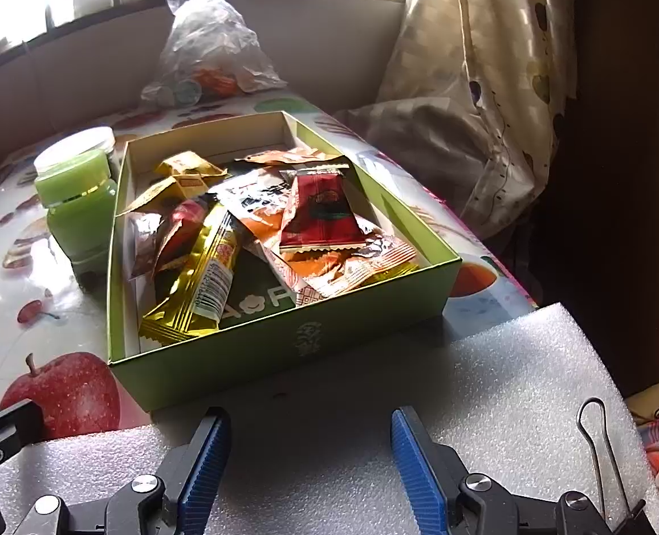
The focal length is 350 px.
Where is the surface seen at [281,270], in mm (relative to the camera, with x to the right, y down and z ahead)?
(-22, 1, 164)

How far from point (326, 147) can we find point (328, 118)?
0.18 meters

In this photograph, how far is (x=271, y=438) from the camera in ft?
0.38

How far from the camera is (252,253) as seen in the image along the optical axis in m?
0.20

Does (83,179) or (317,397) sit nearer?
(317,397)

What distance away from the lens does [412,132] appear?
59.0cm

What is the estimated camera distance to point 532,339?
150mm

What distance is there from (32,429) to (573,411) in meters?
0.24

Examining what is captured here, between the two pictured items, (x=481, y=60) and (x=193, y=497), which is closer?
(x=193, y=497)

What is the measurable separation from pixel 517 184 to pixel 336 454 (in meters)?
0.56

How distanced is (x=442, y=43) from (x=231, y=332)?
2.450 ft

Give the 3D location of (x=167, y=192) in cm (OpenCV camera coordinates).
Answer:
(-8.4, -4.2, 16.9)

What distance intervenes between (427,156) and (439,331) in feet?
1.64

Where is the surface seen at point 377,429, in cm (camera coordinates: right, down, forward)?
(1.9, 6.1, 12.2)

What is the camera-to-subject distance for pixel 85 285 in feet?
0.58

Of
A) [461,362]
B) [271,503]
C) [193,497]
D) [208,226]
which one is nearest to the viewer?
[193,497]

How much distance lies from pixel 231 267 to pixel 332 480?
106 millimetres

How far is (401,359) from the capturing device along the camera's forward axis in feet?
0.48

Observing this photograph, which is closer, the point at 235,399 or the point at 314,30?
the point at 235,399

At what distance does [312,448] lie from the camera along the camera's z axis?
0.12 m

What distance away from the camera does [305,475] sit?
107 mm

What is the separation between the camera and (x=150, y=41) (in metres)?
0.50

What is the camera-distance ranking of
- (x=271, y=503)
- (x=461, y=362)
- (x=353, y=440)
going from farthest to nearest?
(x=461, y=362) > (x=353, y=440) > (x=271, y=503)
